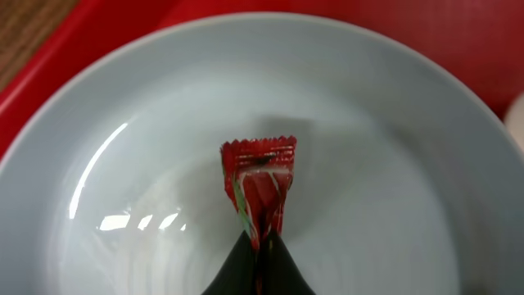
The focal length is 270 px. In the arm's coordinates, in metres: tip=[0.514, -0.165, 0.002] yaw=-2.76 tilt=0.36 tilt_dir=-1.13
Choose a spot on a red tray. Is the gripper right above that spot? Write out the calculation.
Red tray: at (464, 32)
Going straight down, the gripper lands at: (260, 237)
Gap right in the picture: about 0.071 m
Gap up in the picture: about 0.076 m
Picture right, in the arm's axes = (cos(yaw), sin(yaw)) = (cos(-2.76), sin(-2.76)) = (-0.928, -0.372)
Picture up, in the arm's axes = (-sin(yaw), cos(yaw)) = (0.372, -0.928)
Move = gap right * picture right + gap up * picture up = 0.071 * (-0.928, -0.372) + 0.076 * (0.372, -0.928) = (-0.038, -0.097) m
Goal = tip + move = (0.514, -0.165) + (-0.038, -0.097) = (0.476, -0.262) m
Distance to move = sqrt((-0.038)^2 + (-0.097)^2) = 0.104 m
Lined up (within 0.02 m)? 0.104 >= 0.02, so no
